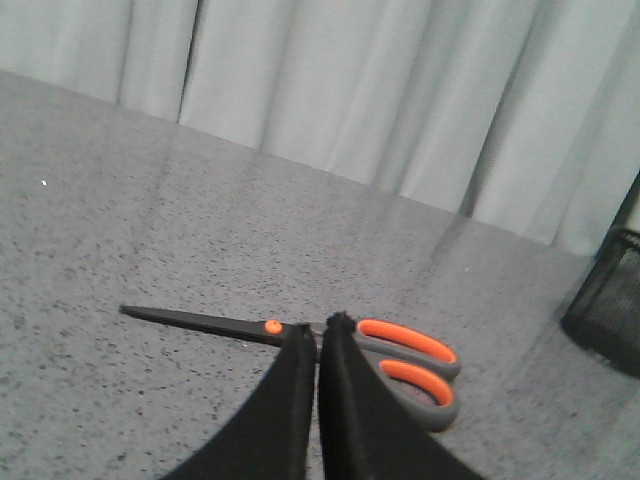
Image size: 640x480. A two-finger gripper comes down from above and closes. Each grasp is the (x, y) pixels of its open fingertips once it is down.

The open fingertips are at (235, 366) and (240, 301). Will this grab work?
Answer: Yes

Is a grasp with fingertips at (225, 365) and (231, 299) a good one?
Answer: Yes

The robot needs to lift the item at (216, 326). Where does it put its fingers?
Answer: [[216, 357], [219, 302]]

